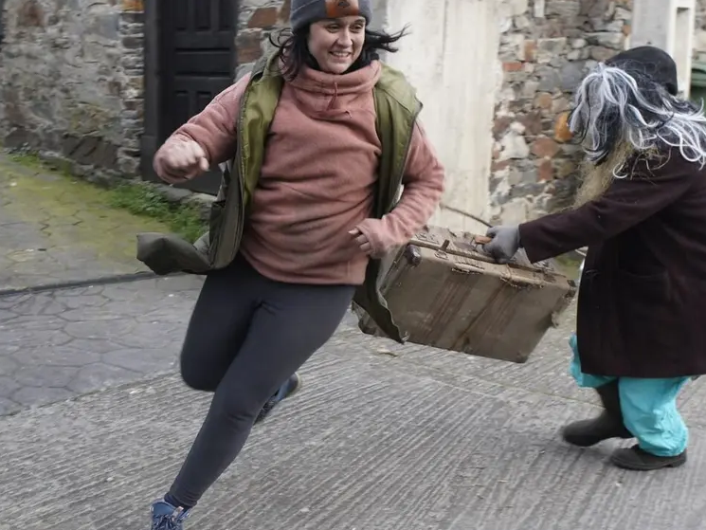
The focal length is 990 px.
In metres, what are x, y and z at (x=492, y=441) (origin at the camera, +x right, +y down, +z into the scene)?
(0.53, 0.67, 3.74)

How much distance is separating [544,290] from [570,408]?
3.45 ft

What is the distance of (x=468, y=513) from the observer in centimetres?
315

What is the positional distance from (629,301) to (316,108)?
132cm

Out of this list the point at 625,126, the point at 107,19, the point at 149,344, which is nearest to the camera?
the point at 625,126

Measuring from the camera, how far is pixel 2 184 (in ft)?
24.3

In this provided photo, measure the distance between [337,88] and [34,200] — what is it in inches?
199

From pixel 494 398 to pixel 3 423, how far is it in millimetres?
1962

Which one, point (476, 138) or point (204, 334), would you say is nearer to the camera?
point (204, 334)

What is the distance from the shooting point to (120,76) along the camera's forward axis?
24.0ft

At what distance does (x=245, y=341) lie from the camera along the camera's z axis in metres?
2.69

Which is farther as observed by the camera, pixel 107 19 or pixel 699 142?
pixel 107 19

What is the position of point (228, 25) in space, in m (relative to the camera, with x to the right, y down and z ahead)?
(-0.82, -1.59, 6.56)

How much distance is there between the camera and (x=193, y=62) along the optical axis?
6.94 meters

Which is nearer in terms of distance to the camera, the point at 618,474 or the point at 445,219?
the point at 618,474

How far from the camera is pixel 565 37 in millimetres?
6768

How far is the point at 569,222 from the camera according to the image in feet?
10.1

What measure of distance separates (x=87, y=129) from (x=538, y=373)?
14.8ft

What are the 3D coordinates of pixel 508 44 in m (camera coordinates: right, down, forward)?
(1.00, -1.42, 6.30)

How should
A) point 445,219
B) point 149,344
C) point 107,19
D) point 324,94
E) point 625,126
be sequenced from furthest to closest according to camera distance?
point 107,19 → point 445,219 → point 149,344 → point 625,126 → point 324,94

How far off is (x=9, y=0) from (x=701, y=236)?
6.94m

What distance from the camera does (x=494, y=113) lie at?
624 cm

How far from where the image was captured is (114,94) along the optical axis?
7.43m
